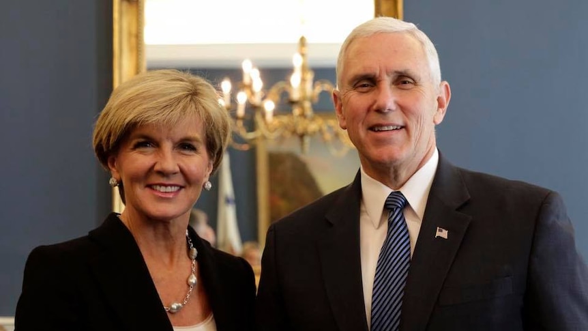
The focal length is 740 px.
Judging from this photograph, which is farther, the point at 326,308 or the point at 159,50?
the point at 159,50

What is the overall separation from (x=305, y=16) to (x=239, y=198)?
832 millimetres

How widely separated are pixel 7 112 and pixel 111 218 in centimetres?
97

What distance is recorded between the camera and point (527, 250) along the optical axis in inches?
72.1

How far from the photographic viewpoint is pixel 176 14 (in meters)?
2.92

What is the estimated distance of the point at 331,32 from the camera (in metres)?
2.98

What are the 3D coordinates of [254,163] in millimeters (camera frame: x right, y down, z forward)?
(-177, -9, 3279)

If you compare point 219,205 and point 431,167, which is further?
point 219,205

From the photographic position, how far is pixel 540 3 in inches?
110

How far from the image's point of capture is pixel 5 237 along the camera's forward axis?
2781 mm

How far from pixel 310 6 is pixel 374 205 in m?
1.20

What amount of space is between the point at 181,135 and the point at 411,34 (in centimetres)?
68

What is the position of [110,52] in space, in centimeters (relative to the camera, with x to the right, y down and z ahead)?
(-70, -43, 281)

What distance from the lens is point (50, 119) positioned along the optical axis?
280cm

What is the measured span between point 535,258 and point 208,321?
0.91 m

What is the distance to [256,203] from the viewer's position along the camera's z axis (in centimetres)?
325

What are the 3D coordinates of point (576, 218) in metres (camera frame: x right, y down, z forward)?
(1.05, 0.19, 2.74)

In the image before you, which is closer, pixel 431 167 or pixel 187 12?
pixel 431 167

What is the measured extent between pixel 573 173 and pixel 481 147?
351 millimetres

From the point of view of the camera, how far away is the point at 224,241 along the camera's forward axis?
10.1 ft

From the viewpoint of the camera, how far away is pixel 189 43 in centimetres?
296
